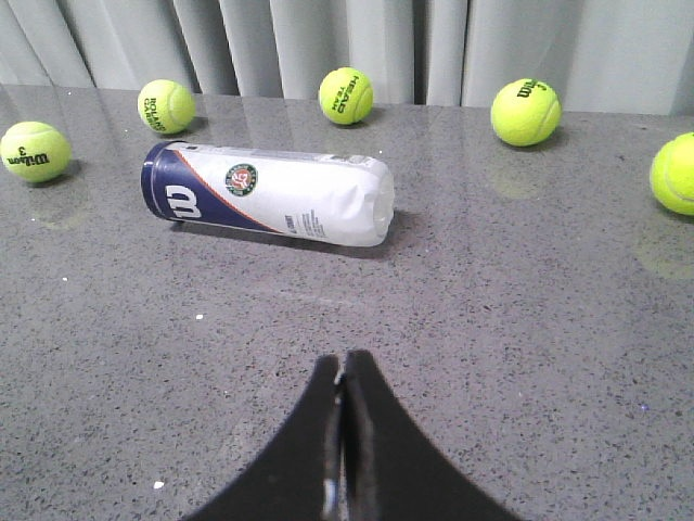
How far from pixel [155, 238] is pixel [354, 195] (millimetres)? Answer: Roughly 207mm
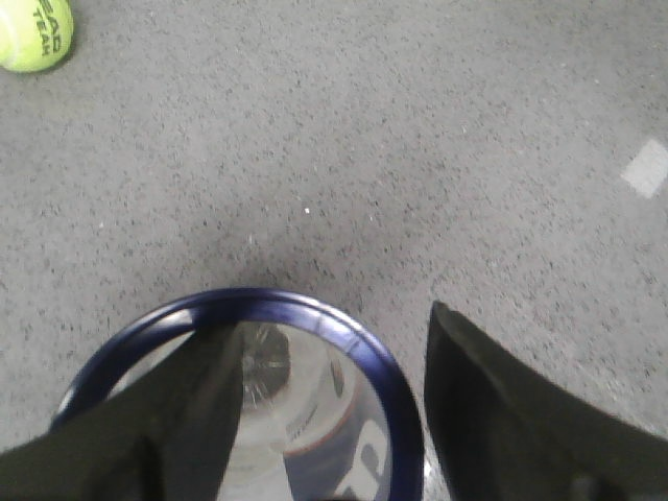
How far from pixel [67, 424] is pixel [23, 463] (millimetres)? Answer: Roughly 9mm
